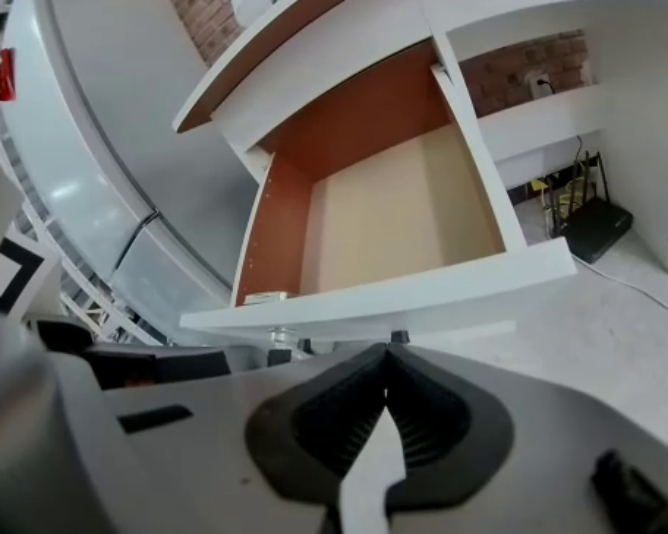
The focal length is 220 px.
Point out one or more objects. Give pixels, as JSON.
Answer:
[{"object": "black box", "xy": [598, 228]}]

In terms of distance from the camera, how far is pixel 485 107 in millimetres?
529

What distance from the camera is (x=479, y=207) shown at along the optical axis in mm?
206

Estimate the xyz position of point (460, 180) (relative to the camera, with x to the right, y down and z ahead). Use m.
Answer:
(0.155, -0.106, 0.230)

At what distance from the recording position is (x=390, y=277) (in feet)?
0.846

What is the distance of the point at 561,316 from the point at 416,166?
58.6 cm

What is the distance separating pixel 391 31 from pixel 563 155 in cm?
89.8

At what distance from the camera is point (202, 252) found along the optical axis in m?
0.513

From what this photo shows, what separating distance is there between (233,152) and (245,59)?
562 millimetres

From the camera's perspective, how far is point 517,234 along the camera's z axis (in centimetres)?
9.9

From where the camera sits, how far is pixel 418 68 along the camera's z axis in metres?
0.193

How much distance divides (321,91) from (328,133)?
96mm

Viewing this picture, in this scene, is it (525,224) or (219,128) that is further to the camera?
(525,224)

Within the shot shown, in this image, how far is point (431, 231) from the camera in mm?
239

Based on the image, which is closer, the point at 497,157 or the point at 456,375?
the point at 456,375

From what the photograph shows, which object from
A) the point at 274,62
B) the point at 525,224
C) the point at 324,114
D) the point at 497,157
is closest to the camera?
the point at 274,62

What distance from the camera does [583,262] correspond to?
0.399 m

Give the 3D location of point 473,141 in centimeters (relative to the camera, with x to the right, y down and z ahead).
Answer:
(10.4, -9.5, 12.8)
